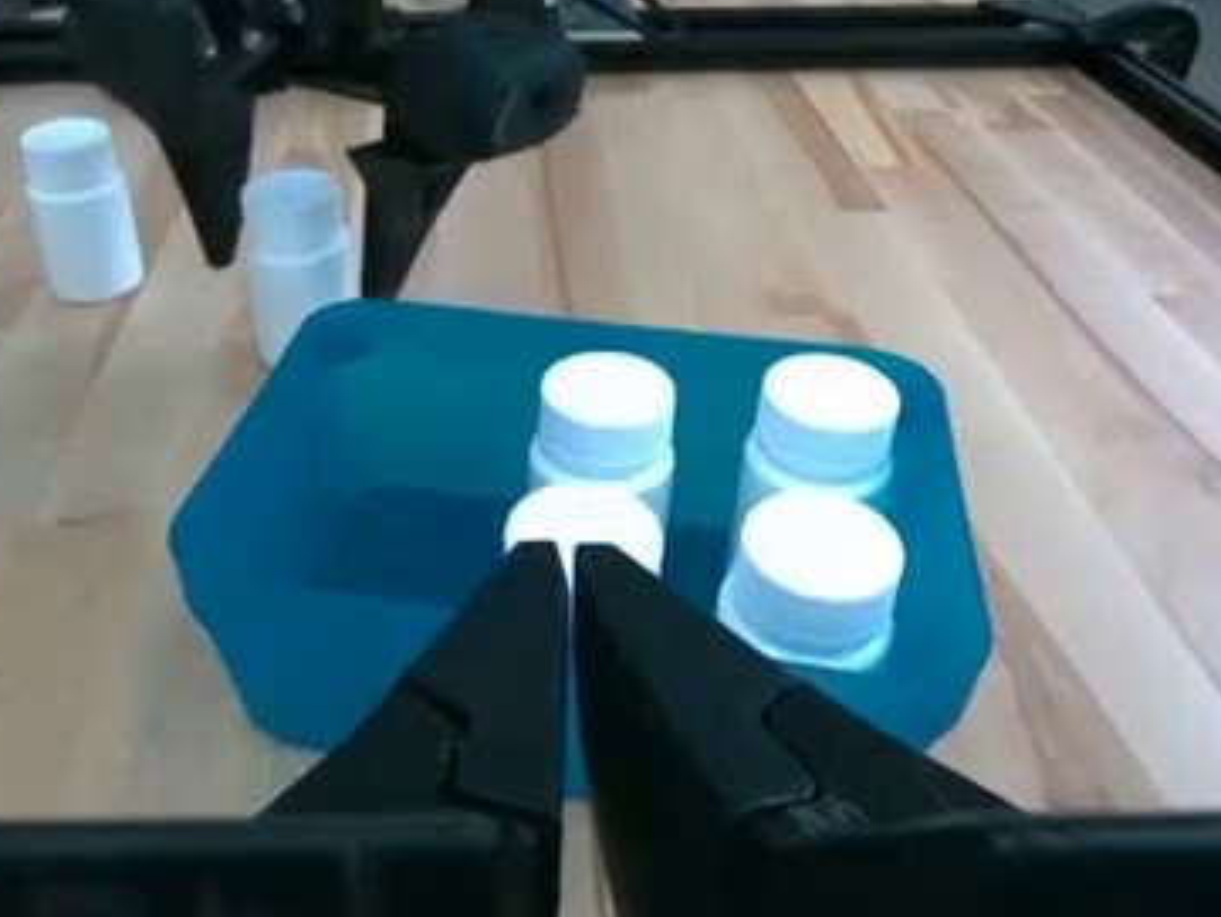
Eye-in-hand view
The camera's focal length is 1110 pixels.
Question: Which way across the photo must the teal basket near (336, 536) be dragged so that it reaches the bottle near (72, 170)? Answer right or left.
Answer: left

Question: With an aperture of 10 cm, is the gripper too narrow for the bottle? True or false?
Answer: false

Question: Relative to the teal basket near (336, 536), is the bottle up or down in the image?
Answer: up

